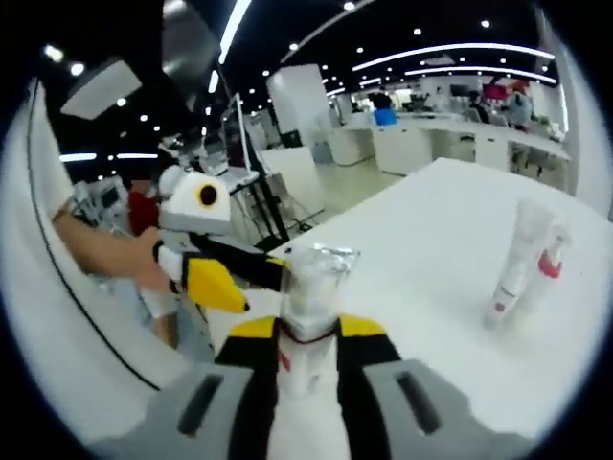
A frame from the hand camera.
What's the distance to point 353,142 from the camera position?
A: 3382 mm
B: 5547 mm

A

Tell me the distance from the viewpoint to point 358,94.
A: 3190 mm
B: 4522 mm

B

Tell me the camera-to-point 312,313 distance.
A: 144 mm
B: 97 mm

B

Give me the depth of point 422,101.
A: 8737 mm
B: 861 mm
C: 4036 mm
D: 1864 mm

C

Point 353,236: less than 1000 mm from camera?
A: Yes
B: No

A

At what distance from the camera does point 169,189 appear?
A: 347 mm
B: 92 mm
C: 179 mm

C

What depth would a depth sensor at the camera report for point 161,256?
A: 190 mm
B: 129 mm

B

